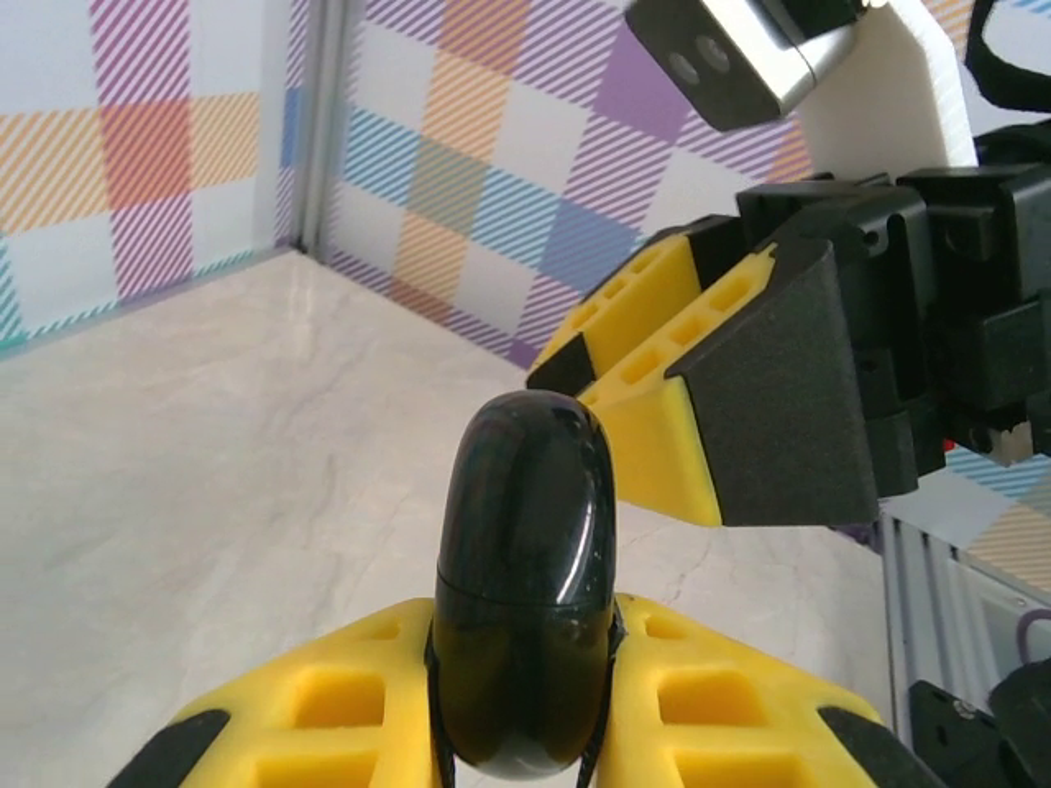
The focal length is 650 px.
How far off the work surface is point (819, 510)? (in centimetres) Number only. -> 29.1
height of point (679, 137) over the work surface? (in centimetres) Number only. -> 25.8
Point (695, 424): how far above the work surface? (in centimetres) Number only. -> 30.1
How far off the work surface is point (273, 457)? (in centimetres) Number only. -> 0.0
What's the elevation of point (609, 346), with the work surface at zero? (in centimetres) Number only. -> 28.3
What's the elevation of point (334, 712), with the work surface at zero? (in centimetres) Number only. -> 29.6
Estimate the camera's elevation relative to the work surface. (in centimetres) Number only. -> 36.7
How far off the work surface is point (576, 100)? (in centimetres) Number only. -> 25.4
